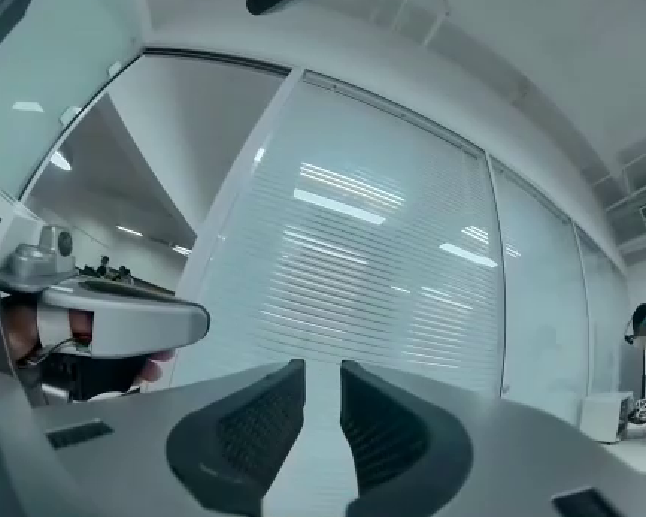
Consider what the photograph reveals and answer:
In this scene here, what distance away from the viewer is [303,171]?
739 mm

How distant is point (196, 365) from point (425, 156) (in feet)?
3.820

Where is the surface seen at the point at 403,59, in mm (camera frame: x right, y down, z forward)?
(559, -1357, 1183)

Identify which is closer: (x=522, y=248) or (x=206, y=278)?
(x=206, y=278)

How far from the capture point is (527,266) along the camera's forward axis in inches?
34.86

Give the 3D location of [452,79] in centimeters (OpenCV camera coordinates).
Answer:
(97.3, -131.4, 126.7)

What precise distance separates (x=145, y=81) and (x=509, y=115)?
268.9cm

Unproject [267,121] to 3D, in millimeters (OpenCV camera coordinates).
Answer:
(-203, -503, 738)

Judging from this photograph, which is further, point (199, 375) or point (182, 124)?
point (182, 124)

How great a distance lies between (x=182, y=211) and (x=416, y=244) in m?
2.643

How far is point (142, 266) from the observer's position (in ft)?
16.264

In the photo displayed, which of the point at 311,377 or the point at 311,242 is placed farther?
the point at 311,242

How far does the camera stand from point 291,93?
2.717 ft

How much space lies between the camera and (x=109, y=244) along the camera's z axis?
484.2 centimetres

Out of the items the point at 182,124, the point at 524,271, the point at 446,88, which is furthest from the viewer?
the point at 182,124

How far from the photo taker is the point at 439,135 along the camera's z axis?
1014 mm

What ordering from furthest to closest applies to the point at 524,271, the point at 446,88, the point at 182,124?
the point at 182,124 → the point at 446,88 → the point at 524,271

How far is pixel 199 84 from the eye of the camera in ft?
3.403

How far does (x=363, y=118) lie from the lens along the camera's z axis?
0.908 meters

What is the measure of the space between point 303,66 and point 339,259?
3.153 feet

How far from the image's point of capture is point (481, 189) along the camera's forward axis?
3.154ft

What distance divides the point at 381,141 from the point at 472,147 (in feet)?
1.952

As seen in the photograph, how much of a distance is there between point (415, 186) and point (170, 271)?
6.108 metres
